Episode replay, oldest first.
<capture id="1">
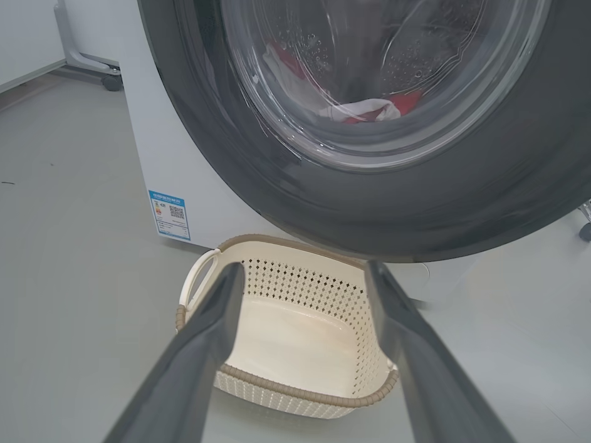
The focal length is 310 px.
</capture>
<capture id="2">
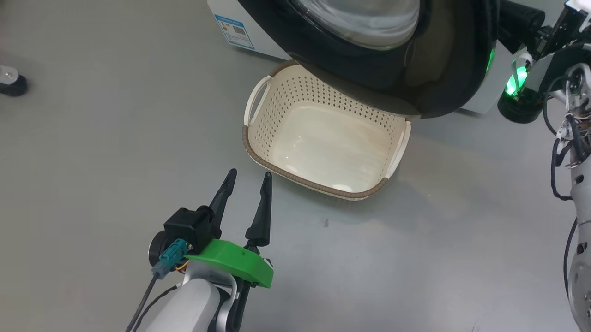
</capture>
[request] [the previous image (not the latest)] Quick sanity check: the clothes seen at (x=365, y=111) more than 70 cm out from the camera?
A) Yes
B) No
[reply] B
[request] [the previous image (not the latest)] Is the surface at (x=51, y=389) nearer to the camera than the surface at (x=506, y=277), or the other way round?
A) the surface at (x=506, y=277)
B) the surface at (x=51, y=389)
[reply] B
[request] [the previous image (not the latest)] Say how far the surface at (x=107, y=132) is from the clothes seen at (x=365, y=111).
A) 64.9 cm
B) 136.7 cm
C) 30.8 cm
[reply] A
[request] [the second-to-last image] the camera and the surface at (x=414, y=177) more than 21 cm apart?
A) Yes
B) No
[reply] A
